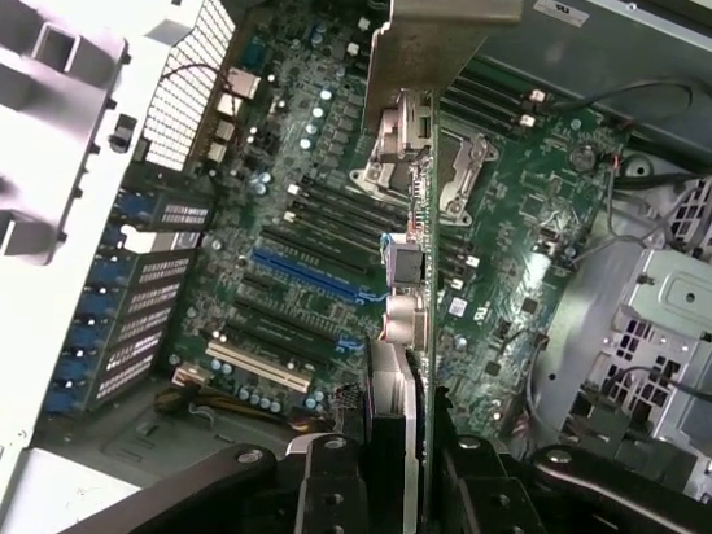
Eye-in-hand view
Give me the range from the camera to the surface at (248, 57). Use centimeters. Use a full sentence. From where the picture was taken, the surface at (248, 57) is about 38.7 centimeters away.
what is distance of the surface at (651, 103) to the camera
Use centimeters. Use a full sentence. The distance from the camera to the surface at (651, 103) is 34.7 centimeters.
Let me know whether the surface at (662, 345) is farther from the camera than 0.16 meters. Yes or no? yes
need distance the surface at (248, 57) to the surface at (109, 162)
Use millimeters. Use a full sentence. A straight line from the surface at (248, 57) to the surface at (109, 162) would be 173 millimeters long.
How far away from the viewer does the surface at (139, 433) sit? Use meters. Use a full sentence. The camera sees the surface at (139, 433) at a depth of 0.324 meters.
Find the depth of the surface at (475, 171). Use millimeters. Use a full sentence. In camera coordinates, the surface at (475, 171) has a depth of 396 millimeters.
